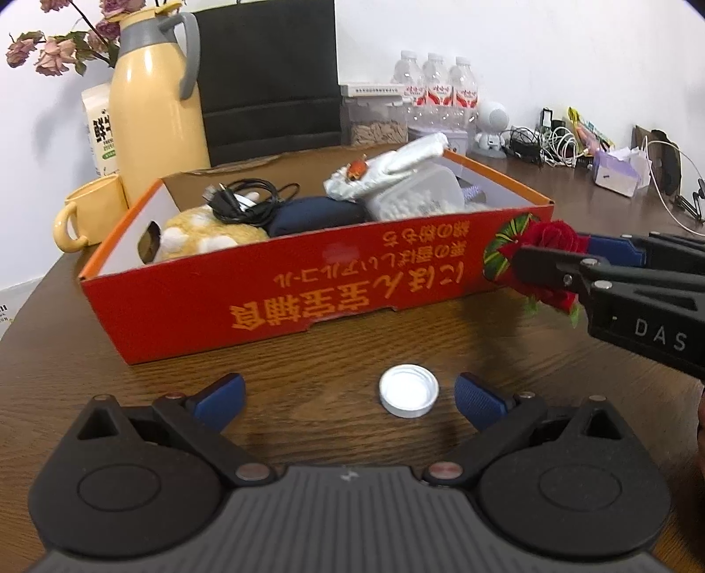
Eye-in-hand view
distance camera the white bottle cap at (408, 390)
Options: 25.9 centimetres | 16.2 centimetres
16.2 centimetres
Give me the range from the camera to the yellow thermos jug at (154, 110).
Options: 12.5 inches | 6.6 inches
12.5 inches
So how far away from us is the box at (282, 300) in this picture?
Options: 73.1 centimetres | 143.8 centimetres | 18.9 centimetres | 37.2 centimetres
18.9 centimetres
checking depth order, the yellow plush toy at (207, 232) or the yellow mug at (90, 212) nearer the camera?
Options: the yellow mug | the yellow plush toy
the yellow plush toy
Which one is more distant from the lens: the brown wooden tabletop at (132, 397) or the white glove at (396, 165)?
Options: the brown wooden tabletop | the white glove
the white glove
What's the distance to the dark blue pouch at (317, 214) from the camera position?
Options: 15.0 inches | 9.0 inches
9.0 inches
